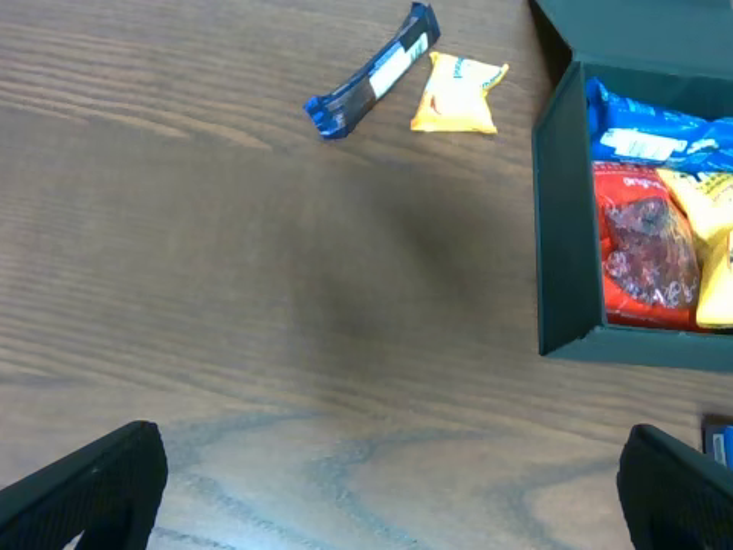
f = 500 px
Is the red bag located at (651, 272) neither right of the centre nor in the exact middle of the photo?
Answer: no
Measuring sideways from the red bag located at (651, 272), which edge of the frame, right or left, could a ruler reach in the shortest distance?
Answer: right
